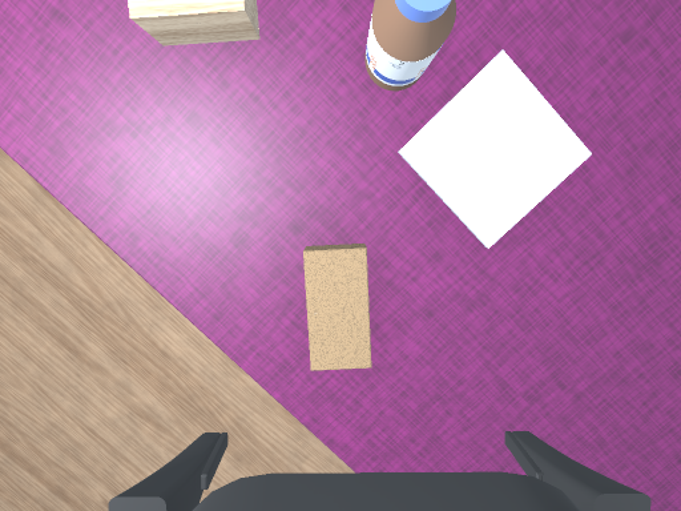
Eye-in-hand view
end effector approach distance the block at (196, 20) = 16.3 cm.
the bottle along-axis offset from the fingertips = 11.0 cm.
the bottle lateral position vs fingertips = 2.9 cm right.
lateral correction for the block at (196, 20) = Left.
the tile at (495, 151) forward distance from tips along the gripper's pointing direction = 19.5 cm.
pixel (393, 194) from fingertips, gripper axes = 3.6 cm right, 8.4 cm up, 20.3 cm forward.
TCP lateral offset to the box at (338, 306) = 0.9 cm left.
